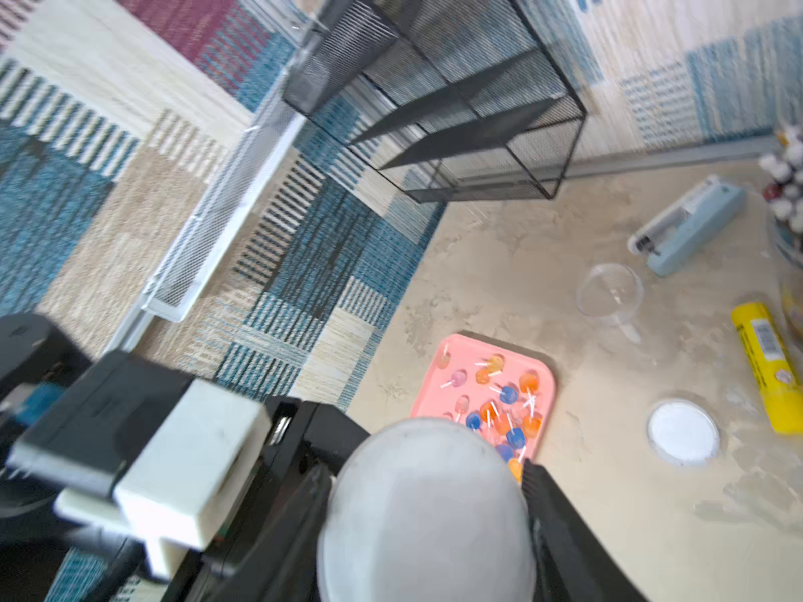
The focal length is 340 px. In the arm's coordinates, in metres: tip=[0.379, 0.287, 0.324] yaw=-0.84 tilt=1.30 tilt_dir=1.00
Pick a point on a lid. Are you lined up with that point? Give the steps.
Lid: at (420, 532)
Going straight down, the gripper lands at: (429, 490)
Error right in the picture ≈ 0.010 m, after correcting for the viewing angle (in raw pixels, the point is left of the landing spot)
Error up in the picture ≈ -0.012 m
Picture right, in the arm's axes = (cos(yaw), sin(yaw)) = (cos(-0.84), sin(-0.84)) = (0.667, -0.745)
Picture up, in the arm's axes = (-sin(yaw), cos(yaw)) = (0.745, 0.667)
Move = error right × picture right + error up × picture up = 0.010 × (0.667, -0.745) + (-0.012) × (0.745, 0.667) = (-0.002, -0.015) m
Goal = tip + move = (0.379, 0.287) + (-0.002, -0.015) = (0.377, 0.272) m
Distance to move = √((-0.002)² + (-0.015)²) = 0.015 m
Lined up (within 0.02 m)? 0.015 < 0.02, so yes
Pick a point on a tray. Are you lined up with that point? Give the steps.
Tray: at (473, 349)
Going straight down, the gripper lands at: (429, 490)
Error right in the picture ≈ -0.183 m, after correcting for the viewing angle (in raw pixels, the point is right of the landing spot)
Error up in the picture ≈ 0.270 m
Picture right, in the arm's axes = (cos(yaw), sin(yaw)) = (cos(-0.84), sin(-0.84)) = (0.667, -0.745)
Picture up, in the arm's axes = (-sin(yaw), cos(yaw)) = (0.745, 0.667)
Move = error right × picture right + error up × picture up = -0.183 × (0.667, -0.745) + 0.270 × (0.745, 0.667) = (0.079, 0.316) m
Goal = tip + move = (0.379, 0.287) + (0.079, 0.316) = (0.458, 0.603) m
Distance to move = √(0.079² + 0.316²) = 0.326 m
Lined up (within 0.02 m)? 0.326 ≥ 0.02, so no
